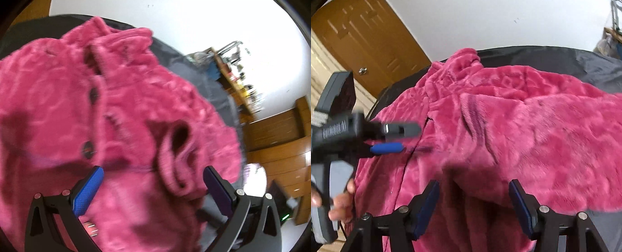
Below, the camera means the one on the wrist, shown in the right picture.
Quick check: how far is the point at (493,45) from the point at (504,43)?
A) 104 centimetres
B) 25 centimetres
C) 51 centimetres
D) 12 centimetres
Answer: D)
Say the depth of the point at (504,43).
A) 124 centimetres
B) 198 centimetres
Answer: A)
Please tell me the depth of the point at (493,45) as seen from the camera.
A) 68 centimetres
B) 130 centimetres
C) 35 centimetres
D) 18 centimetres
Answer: B)
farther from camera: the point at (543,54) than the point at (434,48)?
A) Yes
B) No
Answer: B)
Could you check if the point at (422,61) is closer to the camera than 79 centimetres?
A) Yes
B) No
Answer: B)
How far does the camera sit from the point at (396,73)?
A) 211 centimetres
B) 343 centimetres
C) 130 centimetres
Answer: C)
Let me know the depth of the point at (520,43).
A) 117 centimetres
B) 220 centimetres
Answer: A)
